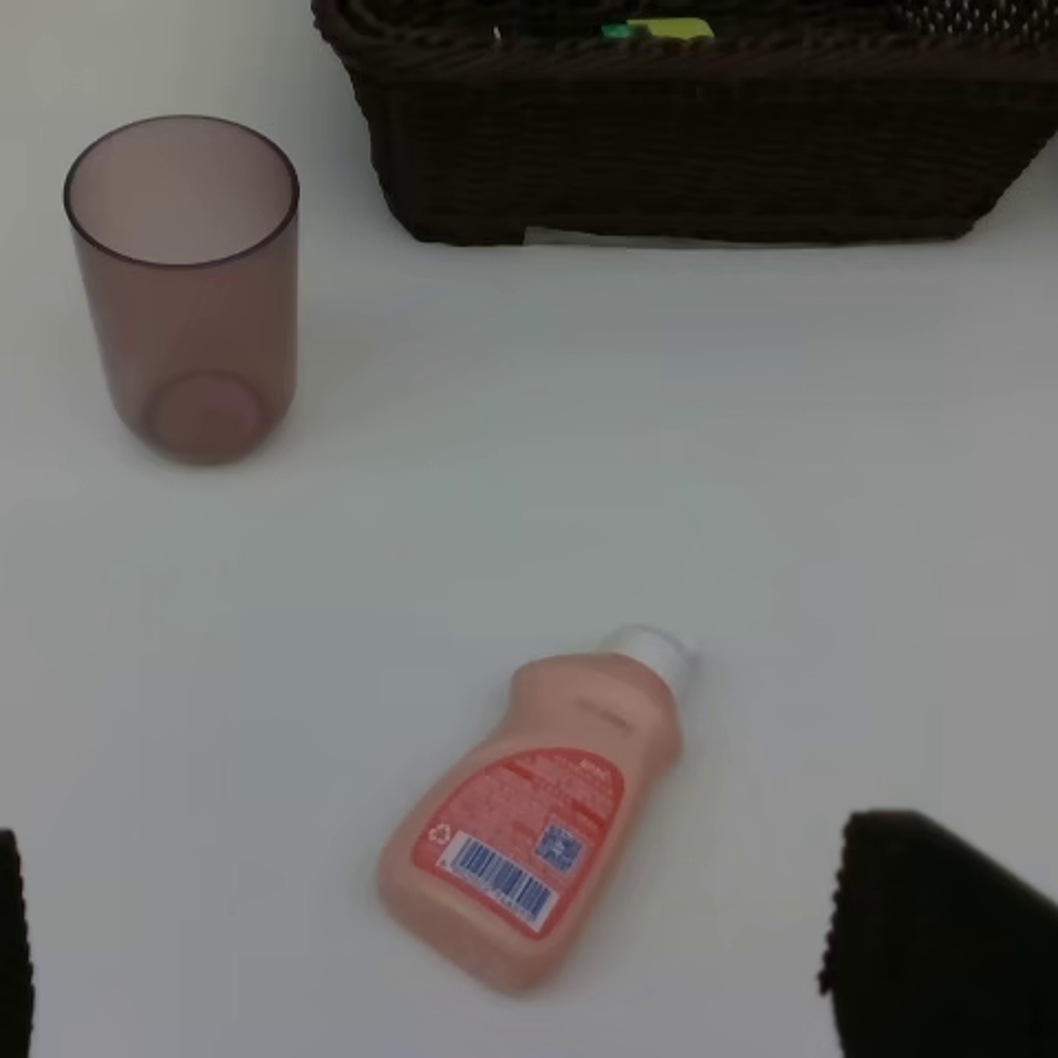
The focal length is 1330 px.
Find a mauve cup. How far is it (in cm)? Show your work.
Pixel: (181, 203)
Opposite edges: (181, 117), (181, 459)
Size in the image = 459 − 117 = 342 px
Real size ≈ 11.1 cm
Distance = focal length × real size ÷ size in the image = 1330 × 11.1 ÷ 342 = 43.2 cm
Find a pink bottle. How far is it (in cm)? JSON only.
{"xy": [499, 865], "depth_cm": 35.4}
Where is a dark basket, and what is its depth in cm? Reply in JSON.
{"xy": [832, 120], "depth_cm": 47.3}
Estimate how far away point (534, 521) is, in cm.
45.8
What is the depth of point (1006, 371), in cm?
50.8
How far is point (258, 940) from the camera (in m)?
0.370
